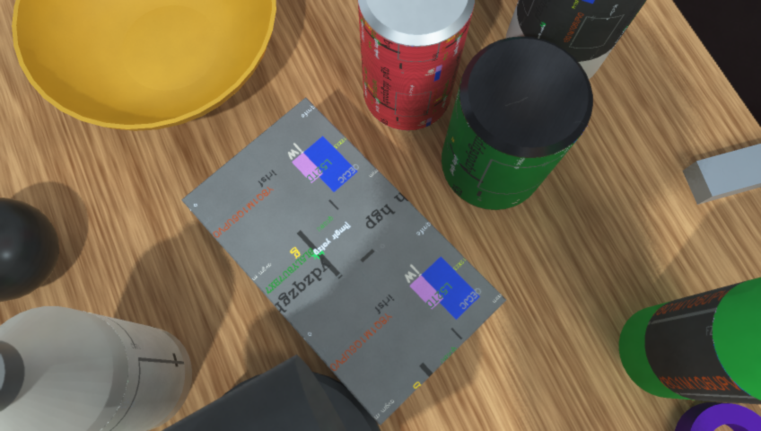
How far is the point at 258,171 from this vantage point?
0.36m

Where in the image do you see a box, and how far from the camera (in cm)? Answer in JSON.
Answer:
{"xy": [344, 258], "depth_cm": 34.6}

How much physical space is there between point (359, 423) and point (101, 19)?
1.159 ft

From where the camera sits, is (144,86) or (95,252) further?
(144,86)

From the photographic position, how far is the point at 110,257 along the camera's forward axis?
408 mm

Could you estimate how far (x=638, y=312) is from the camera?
15.36 inches

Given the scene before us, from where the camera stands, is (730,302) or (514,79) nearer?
(730,302)

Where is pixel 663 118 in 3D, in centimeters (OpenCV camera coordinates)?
(21.1, -7.2, 43.6)

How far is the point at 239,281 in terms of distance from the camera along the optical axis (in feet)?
1.32

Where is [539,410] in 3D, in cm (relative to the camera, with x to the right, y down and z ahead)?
(10.4, 12.7, 38.1)

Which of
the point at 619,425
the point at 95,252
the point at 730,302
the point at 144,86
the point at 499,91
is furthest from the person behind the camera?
the point at 144,86

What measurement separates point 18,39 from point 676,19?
0.48m

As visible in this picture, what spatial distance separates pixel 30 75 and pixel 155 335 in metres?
0.19

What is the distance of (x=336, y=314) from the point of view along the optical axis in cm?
33.7

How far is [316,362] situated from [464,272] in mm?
121

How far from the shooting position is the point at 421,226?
0.35m

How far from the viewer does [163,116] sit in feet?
1.37

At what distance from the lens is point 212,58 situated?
44.5cm
